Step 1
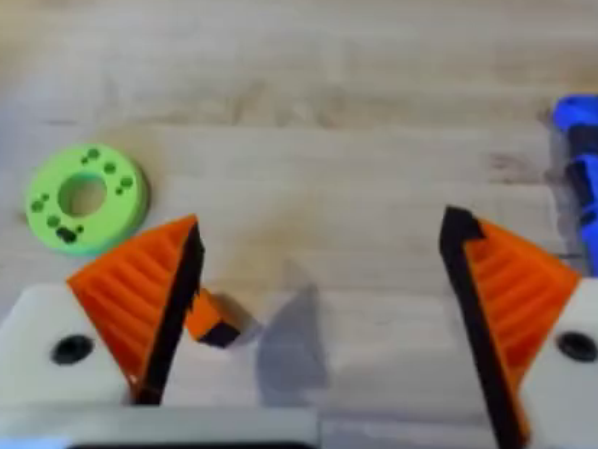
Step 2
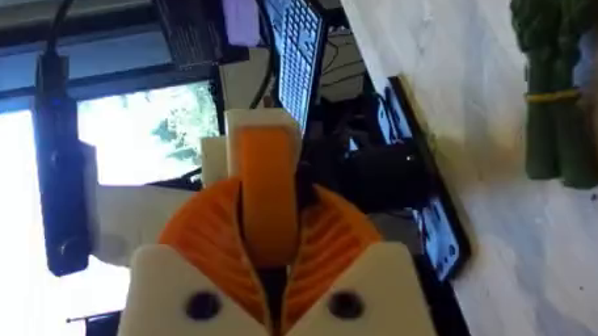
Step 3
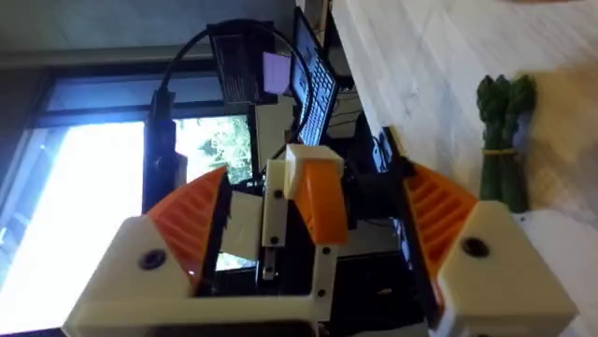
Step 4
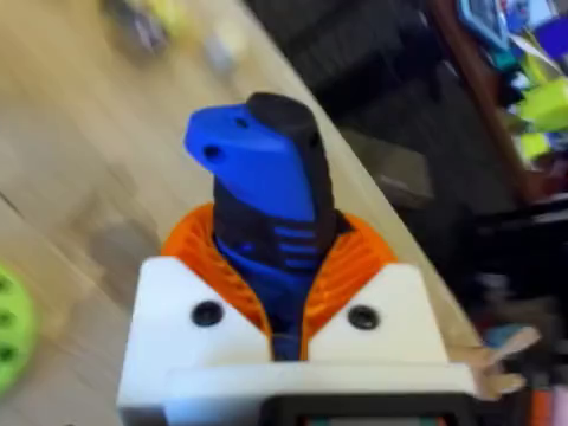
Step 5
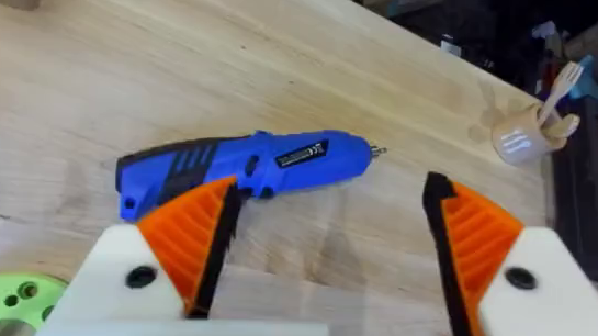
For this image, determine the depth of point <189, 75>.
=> Approx. 0.346 meters.
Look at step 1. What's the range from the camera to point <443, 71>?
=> Approx. 0.452 meters.
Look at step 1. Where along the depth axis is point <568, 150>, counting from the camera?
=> Approx. 0.420 meters.
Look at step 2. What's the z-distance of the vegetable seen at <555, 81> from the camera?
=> Approx. 0.237 meters.
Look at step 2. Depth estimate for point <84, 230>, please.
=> Approx. 0.313 meters.
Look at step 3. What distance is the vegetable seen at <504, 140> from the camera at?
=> Approx. 0.251 meters.
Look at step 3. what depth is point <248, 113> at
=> Approx. 3.023 meters.
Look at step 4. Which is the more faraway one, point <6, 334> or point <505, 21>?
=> Point <505, 21>.
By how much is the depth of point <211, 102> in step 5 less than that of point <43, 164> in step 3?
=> 2.285 meters.
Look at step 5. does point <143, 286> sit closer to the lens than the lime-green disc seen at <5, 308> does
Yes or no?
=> Yes.
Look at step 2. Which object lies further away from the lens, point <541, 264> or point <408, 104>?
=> Point <408, 104>.
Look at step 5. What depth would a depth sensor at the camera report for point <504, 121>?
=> Approx. 0.483 meters.
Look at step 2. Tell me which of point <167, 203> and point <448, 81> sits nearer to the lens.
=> Point <167, 203>.
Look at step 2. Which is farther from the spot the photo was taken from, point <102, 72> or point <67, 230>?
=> Point <102, 72>.
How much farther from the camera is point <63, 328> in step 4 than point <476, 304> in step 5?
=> 0.157 meters.
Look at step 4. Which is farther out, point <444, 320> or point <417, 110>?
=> Point <417, 110>.
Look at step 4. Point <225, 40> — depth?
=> Approx. 0.411 meters.
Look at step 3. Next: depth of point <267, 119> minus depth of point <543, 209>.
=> Approx. 2.474 meters.
